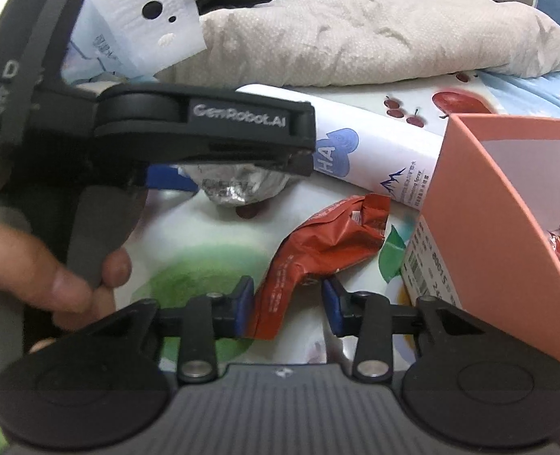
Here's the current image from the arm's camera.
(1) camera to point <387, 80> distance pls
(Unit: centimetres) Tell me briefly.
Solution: 32.3 centimeters from the camera.
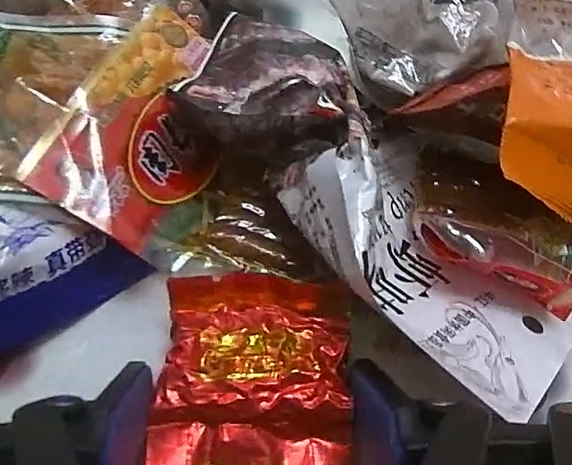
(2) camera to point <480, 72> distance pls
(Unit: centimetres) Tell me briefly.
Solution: 20.3 centimeters from the camera.
